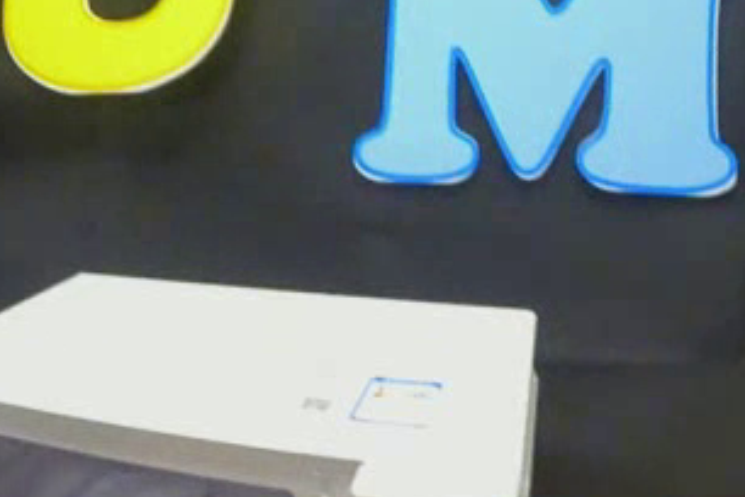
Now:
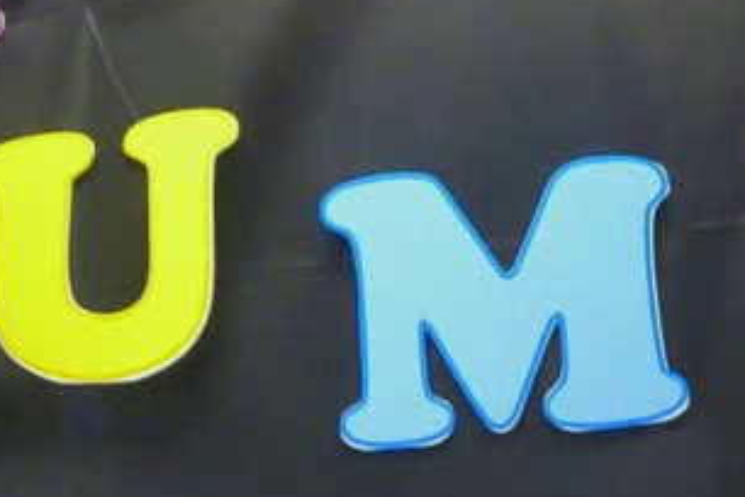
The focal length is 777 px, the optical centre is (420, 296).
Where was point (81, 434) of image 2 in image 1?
[84, 153]
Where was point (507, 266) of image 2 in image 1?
[556, 2]
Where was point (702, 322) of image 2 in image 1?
out of view
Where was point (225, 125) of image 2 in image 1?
out of view
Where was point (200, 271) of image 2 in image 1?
out of view
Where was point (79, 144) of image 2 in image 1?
out of view
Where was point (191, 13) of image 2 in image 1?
out of view
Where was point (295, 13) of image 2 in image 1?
out of view
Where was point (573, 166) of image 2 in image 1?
out of view
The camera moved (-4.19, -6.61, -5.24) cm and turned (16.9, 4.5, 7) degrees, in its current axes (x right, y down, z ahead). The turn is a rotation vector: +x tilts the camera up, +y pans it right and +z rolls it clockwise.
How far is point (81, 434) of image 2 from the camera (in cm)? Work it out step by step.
In image 1: (84, 153)
Lens distortion: too large to triangulate
Estimated depth ≈ 73.0 cm
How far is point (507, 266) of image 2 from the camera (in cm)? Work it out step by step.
In image 1: (556, 2)
Lens distortion: too large to triangulate
Estimated depth ≈ 75.5 cm
